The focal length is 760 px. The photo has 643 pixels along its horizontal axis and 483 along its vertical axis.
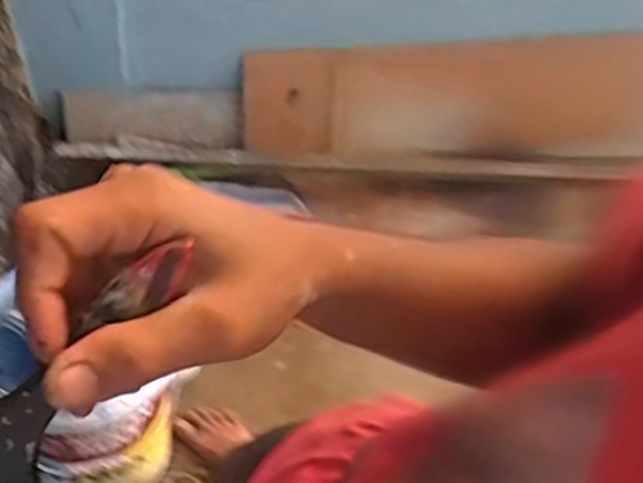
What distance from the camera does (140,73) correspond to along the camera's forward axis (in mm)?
1570

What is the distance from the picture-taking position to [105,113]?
1622 millimetres

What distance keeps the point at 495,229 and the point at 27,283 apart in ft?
5.329

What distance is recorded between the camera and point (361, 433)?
57.8 centimetres

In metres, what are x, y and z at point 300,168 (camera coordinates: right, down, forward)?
(-0.053, -0.152, 1.666)

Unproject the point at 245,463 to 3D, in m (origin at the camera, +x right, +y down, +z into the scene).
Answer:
(-0.141, 0.406, 1.351)

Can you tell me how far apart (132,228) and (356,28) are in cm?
135.2

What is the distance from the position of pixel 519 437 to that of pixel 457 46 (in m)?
1.391

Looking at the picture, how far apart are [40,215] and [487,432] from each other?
0.238 metres

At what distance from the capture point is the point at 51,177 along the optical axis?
166.7cm

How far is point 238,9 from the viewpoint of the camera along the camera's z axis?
4.791 ft

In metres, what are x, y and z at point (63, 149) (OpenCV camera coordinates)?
(-0.530, -0.188, 1.519)

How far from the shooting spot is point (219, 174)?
1.624 metres

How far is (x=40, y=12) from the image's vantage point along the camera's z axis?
1.397 meters

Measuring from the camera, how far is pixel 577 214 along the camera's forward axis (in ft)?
5.827

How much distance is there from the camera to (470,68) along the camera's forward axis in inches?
66.79

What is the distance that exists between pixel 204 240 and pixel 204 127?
1.469 m
